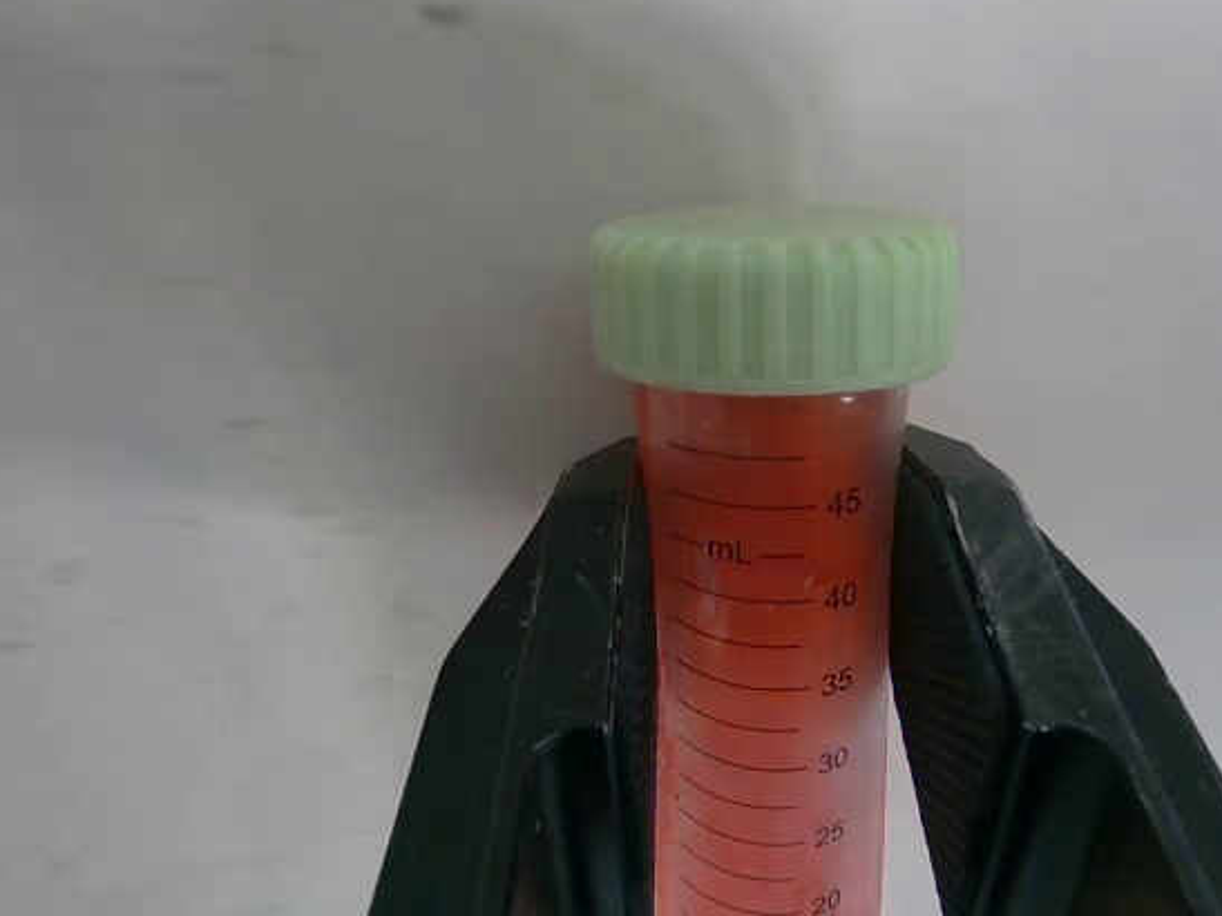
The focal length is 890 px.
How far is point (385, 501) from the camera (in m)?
0.100
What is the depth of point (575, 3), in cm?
8.6
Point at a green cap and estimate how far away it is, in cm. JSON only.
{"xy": [740, 300], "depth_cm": 7.2}
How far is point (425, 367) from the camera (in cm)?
9.6
